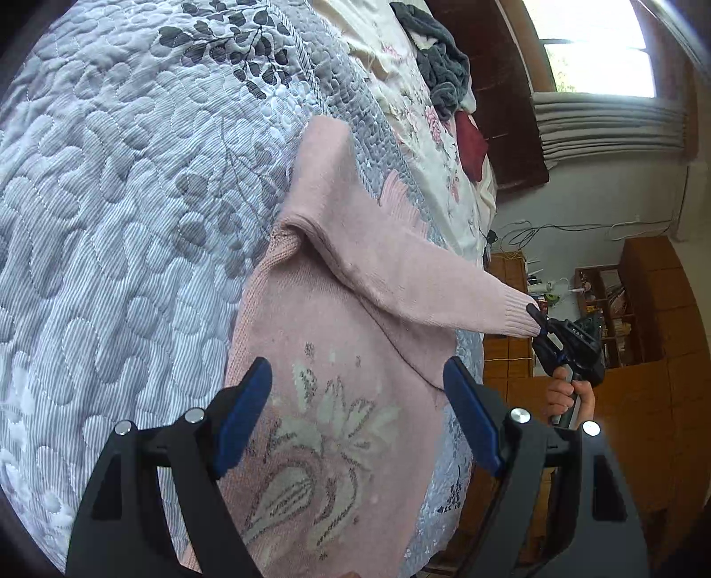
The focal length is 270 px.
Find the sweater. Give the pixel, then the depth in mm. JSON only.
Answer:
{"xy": [355, 355], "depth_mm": 286}

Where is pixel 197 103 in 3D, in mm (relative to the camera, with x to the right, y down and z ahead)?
(-111, -132, 132)

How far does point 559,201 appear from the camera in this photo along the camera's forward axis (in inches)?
66.64

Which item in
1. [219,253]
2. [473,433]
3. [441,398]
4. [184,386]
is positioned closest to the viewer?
[473,433]

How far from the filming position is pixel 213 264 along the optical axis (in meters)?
0.151

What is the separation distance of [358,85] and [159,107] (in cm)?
33.4

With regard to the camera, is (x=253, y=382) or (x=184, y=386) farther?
(x=184, y=386)

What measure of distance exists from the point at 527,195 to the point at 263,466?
7.705 ft

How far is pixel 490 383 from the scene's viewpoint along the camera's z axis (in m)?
1.699

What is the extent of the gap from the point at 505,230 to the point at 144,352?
252.3 cm

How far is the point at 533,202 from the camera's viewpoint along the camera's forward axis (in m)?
1.806

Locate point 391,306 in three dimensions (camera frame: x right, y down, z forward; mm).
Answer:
(40, 16, 315)

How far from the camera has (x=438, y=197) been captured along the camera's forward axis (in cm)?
69.2

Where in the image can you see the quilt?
(111,222)

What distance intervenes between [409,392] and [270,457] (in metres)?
0.272

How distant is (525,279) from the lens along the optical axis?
80.18 inches

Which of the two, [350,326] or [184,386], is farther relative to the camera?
[350,326]

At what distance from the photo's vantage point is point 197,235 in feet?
0.466

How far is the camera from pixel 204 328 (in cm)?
13.9
